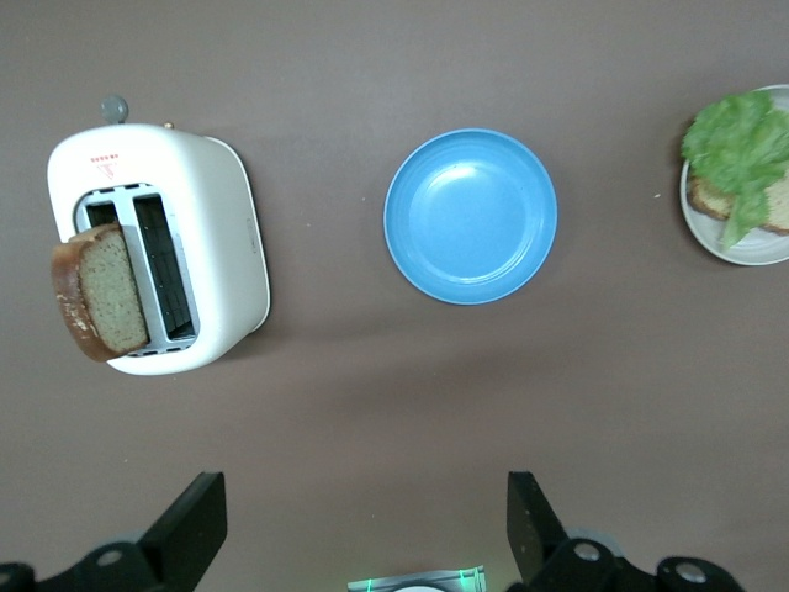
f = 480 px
If a perception system reported the toaster's side relative to the gripper in the camera view without error, which side would it report, left or right?
left

If the camera rolled a half turn around its lens axis, which side of the image would the toaster be on, left or right?
right

